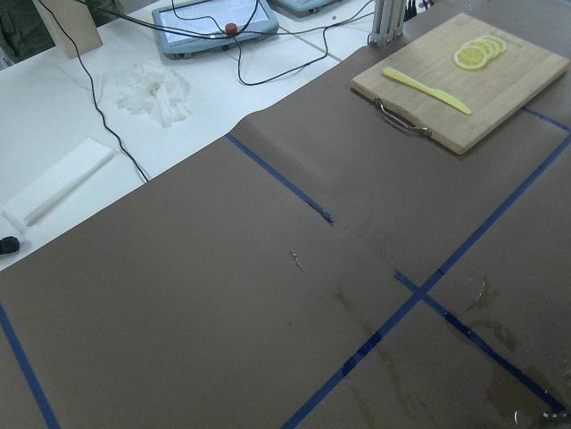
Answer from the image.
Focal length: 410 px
Operator: Depth of the point at (248, 299) from the viewer?
Robot: 20.5 inches
Operator: What's the as-the-crow-flies distance from the point at (206, 26) to the point at (46, 308)?
Robot: 31.4 inches
Operator: At what distance from the camera does the point at (206, 26) appear?
Robot: 41.1 inches
Operator: Could you work out the distance between the point at (207, 132) and the point at (204, 255)?
Robot: 15.0 inches
Operator: What's the 3D distance the point at (98, 99) to the point at (202, 236)?
Robot: 21.9 inches
